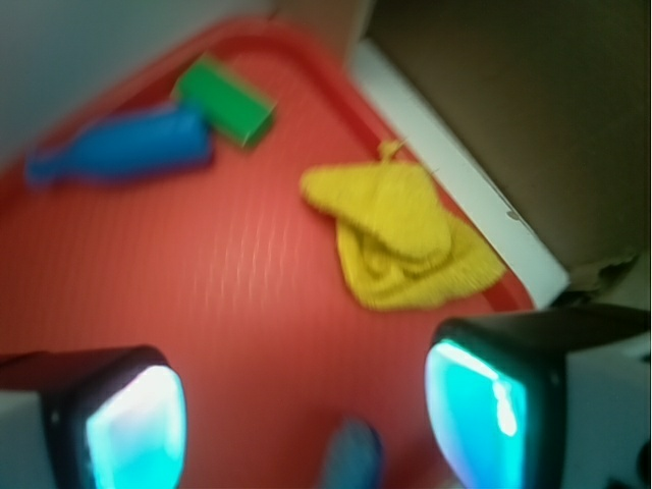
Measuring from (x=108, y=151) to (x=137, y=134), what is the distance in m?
0.020

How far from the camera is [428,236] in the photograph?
193mm

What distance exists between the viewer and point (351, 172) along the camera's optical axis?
0.203m

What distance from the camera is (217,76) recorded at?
219 mm

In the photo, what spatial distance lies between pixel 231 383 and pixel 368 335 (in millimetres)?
88

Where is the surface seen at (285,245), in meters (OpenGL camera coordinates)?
(-0.015, 0.003, -0.215)

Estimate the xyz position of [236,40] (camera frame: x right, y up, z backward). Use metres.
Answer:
(-0.052, 0.148, -0.231)

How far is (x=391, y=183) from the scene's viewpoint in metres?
0.197

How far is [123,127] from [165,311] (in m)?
0.114

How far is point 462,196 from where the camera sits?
23.8 cm

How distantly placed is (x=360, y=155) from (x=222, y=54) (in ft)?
0.396

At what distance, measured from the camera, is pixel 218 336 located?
203 mm

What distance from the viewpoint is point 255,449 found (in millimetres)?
193

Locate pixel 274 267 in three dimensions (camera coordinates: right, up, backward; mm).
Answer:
(-22, -11, -212)

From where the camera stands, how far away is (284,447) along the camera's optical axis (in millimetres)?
194

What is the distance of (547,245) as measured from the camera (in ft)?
0.767

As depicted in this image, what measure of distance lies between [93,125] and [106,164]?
31mm

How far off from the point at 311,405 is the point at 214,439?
0.060 m
